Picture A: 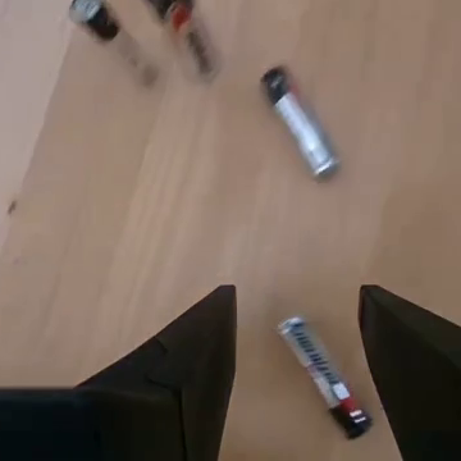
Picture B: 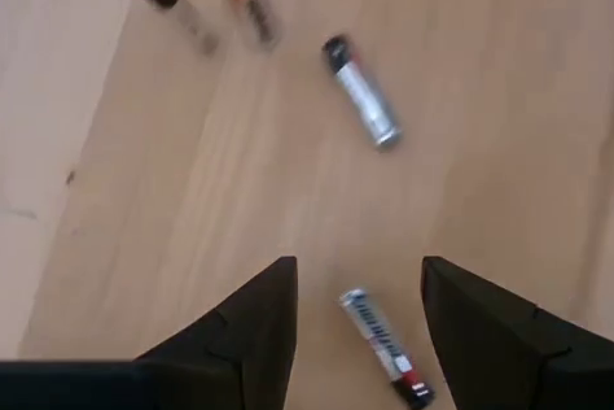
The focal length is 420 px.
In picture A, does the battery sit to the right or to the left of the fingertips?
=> Right.
